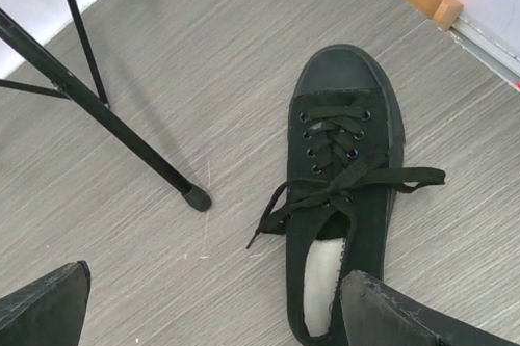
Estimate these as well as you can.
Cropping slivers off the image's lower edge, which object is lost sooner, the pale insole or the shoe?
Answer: the pale insole
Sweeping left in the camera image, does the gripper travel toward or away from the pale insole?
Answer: away from
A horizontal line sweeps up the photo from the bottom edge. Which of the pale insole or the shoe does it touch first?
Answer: the pale insole
